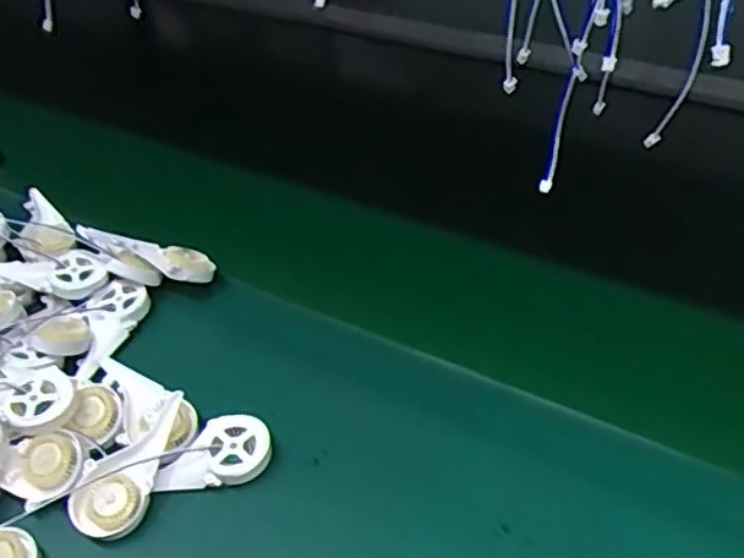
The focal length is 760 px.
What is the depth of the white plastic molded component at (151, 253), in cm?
58.8
